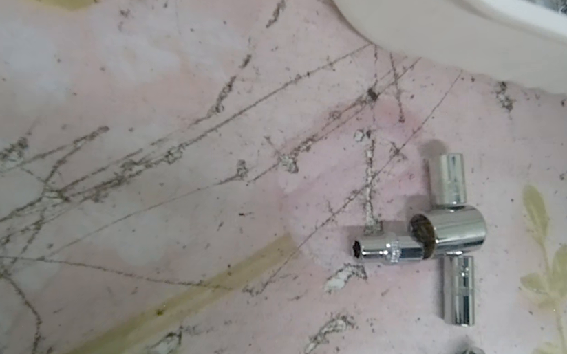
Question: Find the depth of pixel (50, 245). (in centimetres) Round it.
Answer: about 14 centimetres

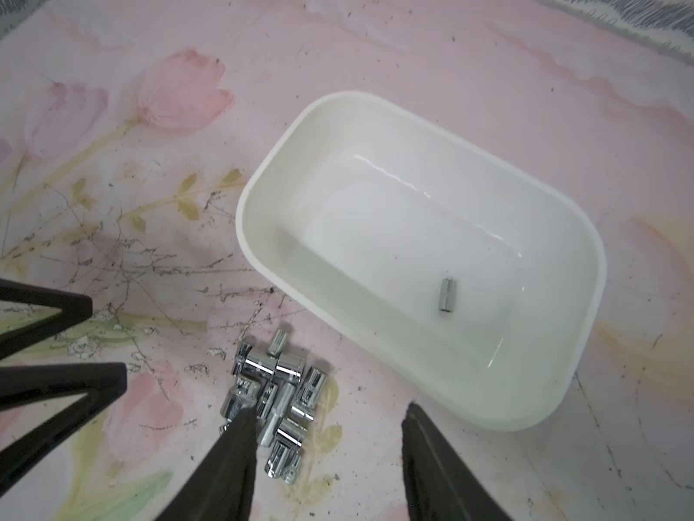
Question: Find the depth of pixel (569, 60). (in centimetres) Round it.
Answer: about 34 centimetres

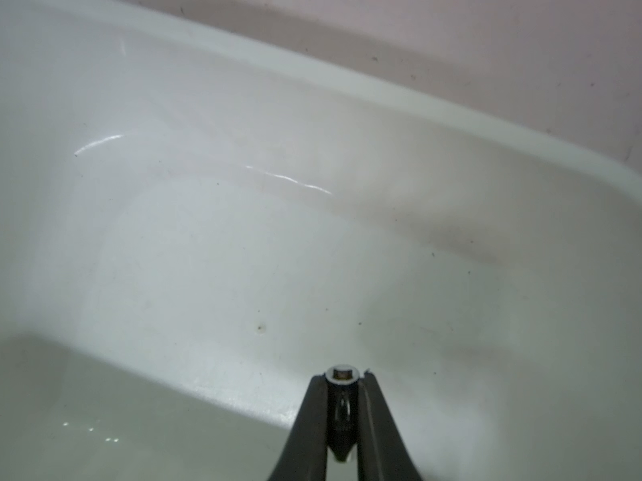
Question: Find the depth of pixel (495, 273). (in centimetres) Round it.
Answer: about 12 centimetres

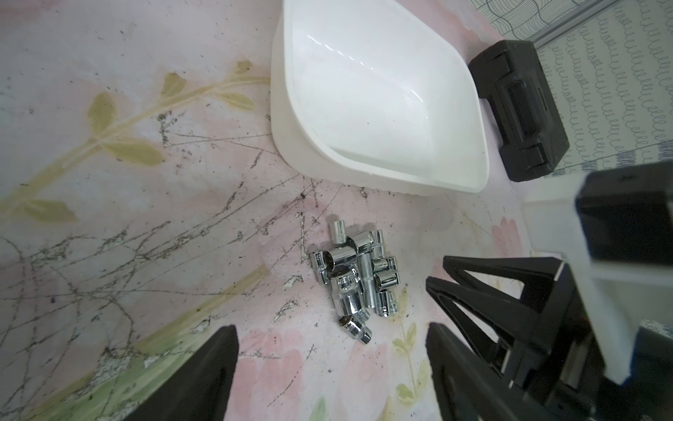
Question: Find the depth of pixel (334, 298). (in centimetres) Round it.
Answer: about 19 centimetres

